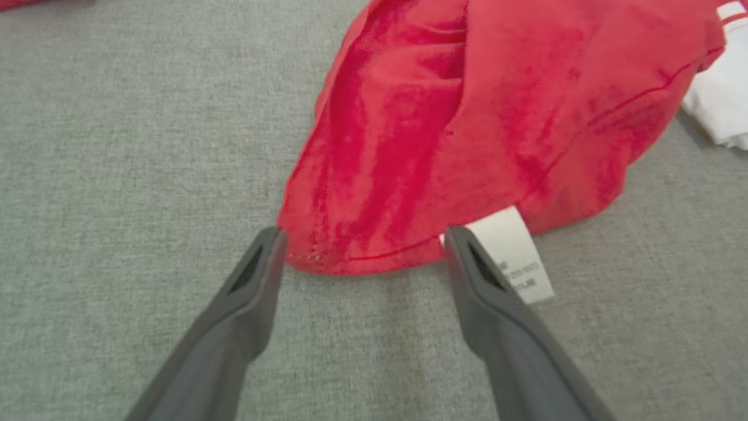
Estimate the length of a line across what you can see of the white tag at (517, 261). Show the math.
Physical size ~ 2.9 cm
Edges: (488, 215), (542, 300)
Apparent size = sqrt((542 - 488)**2 + (300 - 215)**2) = 101 px
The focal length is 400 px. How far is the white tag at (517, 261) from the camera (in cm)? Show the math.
Distance from the camera = focal length * physical size / apparent size = 400 * 2.9 / 101 = 11.5 cm
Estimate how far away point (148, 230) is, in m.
0.123
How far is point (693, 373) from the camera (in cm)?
12.4
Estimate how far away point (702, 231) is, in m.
0.152
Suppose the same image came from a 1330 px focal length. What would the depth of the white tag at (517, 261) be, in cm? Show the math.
Distance from the camera = focal length * physical size / apparent size = 1330 * 2.9 / 101 = 38.2 cm
